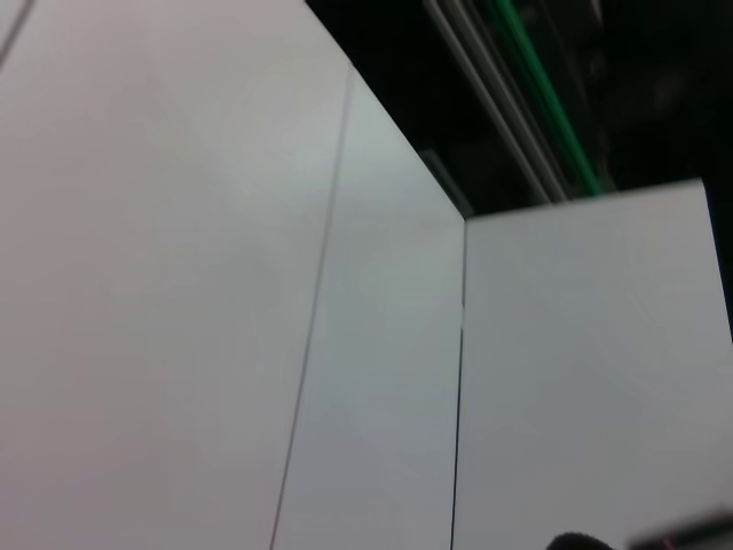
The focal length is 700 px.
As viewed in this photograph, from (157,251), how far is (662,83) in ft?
6.627

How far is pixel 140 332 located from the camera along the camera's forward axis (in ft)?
1.728

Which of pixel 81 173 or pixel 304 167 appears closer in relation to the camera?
pixel 81 173

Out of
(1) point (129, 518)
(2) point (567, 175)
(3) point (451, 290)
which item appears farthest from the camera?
(2) point (567, 175)

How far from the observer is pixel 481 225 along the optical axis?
108.2cm

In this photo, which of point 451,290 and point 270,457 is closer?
point 270,457

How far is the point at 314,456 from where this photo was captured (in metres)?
0.673

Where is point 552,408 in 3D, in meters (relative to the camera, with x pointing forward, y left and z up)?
(0.899, -0.248, -0.168)

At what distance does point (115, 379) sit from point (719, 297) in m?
0.735

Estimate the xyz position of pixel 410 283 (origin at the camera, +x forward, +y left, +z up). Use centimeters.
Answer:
(90.7, -6.7, -0.7)

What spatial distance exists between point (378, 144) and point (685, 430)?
507 mm

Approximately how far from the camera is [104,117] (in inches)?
21.10

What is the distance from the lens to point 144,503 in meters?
0.503

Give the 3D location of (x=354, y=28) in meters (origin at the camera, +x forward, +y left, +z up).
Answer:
(1.768, 0.011, 0.630)

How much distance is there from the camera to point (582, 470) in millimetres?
852

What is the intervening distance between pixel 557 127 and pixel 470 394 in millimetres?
1165

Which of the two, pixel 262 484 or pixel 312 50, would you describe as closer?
pixel 262 484

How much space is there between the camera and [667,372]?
2.836ft

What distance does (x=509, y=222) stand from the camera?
1063mm

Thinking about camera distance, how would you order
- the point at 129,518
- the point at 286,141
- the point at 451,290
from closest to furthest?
the point at 129,518, the point at 286,141, the point at 451,290

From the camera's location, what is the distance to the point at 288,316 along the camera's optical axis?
0.679m

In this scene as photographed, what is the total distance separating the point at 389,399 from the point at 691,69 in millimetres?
1783

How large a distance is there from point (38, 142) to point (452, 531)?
66.1 centimetres
